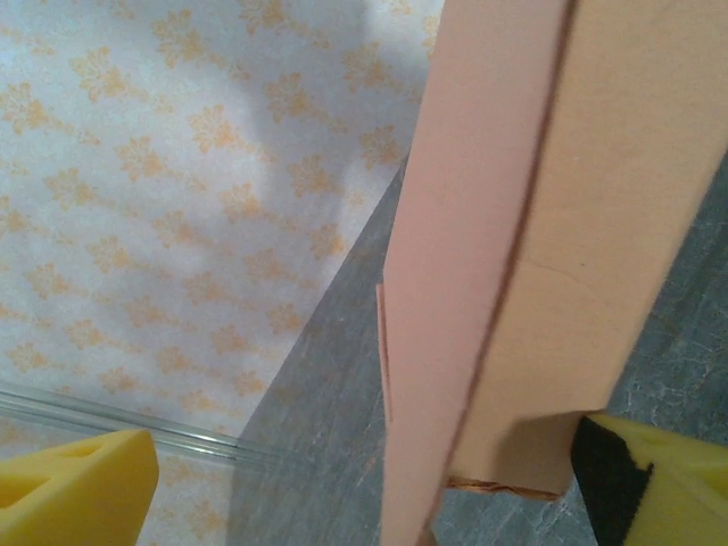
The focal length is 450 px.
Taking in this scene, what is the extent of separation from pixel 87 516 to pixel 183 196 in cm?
52.8

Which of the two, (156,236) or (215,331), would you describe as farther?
(215,331)

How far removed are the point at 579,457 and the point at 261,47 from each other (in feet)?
1.651

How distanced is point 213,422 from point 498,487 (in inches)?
29.59

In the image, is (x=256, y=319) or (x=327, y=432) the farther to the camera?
(x=256, y=319)

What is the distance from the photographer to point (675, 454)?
0.069 meters

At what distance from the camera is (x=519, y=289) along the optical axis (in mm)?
78

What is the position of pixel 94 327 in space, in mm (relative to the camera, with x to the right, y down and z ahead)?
(-378, 76, 638)

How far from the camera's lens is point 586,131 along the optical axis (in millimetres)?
72

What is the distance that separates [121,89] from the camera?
1.582ft

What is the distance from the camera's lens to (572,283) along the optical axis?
3.11 inches

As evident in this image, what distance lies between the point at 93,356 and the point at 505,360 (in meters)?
0.726

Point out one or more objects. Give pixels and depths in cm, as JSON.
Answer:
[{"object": "box", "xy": [511, 228], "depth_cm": 7.8}]

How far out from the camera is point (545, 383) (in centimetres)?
8.6

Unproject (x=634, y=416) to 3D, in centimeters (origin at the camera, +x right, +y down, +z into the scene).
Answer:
(12.0, 6.2, 19.3)

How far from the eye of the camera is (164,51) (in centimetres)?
46.9

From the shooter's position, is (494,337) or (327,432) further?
(327,432)

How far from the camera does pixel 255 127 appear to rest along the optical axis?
52.1cm
